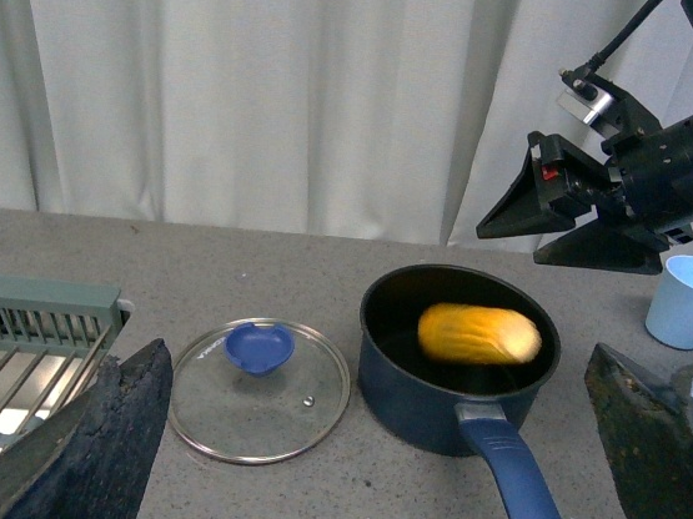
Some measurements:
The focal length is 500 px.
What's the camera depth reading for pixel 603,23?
Around 0.564 m.
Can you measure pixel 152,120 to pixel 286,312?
Around 0.315 m.
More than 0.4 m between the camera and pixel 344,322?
Yes.
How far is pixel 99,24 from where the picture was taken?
Around 0.571 m.
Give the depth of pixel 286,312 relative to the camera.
Around 0.562 m.
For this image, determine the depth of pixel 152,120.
Around 0.643 m.
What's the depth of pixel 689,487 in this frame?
Around 0.075 m.
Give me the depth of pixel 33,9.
Around 0.553 m.
